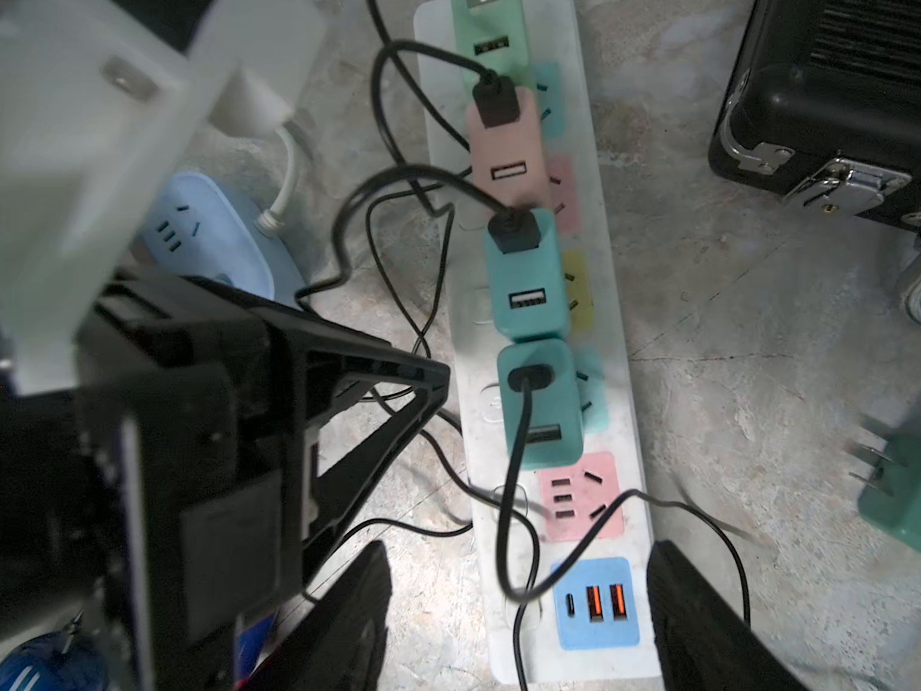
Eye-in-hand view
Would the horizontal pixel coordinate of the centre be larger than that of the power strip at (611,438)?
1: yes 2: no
2
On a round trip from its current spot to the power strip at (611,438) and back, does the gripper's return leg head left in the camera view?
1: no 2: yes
2
